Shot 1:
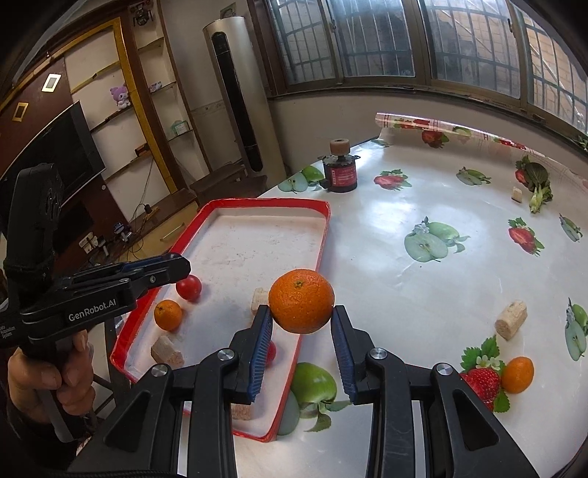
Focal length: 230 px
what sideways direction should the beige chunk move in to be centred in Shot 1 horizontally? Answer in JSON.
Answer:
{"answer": "right"}
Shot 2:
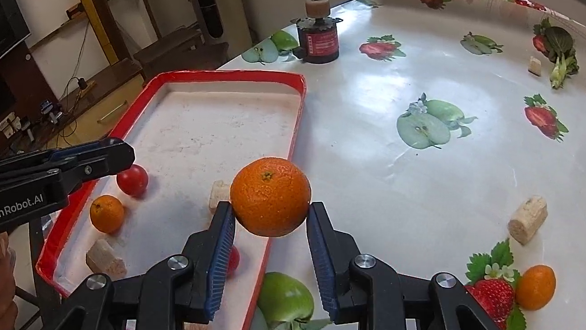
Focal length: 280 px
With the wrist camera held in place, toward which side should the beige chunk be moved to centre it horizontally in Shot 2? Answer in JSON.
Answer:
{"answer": "right"}
